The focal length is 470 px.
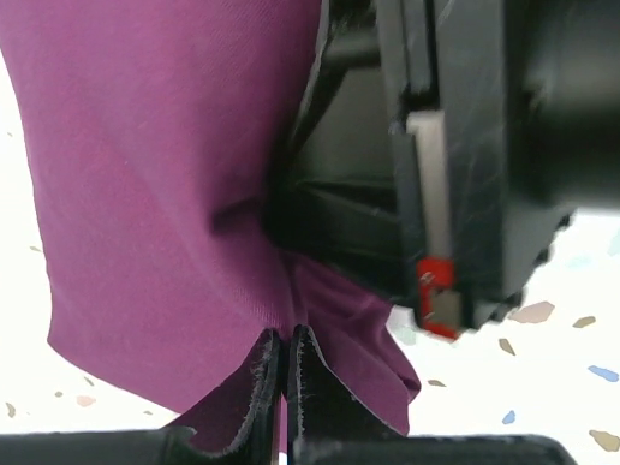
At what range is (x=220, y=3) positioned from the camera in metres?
0.133

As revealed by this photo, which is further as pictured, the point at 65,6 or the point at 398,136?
the point at 65,6

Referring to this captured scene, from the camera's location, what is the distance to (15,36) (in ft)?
0.582

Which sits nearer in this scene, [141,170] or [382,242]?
[382,242]

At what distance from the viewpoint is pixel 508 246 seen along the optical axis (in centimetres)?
8.2

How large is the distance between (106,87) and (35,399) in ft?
0.927

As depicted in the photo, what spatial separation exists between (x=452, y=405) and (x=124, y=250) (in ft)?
0.603

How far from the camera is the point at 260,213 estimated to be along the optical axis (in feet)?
0.539

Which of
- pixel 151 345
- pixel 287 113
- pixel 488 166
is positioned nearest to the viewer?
pixel 488 166

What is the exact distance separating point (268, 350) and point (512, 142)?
74 millimetres

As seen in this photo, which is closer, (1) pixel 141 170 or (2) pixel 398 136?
(2) pixel 398 136

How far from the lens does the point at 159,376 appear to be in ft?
0.724

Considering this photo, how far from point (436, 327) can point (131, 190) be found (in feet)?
0.437

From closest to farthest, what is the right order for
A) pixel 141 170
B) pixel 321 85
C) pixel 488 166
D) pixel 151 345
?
pixel 488 166
pixel 321 85
pixel 141 170
pixel 151 345

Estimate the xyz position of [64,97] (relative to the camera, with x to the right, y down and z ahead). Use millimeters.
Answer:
(-92, -50, 178)

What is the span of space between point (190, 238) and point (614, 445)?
0.770 ft

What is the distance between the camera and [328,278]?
0.163m

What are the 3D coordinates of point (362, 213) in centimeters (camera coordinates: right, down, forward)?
(1.4, -0.5, 12.7)

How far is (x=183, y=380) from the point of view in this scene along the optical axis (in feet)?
0.703

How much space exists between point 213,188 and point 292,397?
0.086m

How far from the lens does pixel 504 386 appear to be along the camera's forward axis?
23.4 centimetres

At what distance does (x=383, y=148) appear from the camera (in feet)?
0.391

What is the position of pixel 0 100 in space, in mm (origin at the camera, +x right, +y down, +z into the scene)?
(-158, -67, 242)
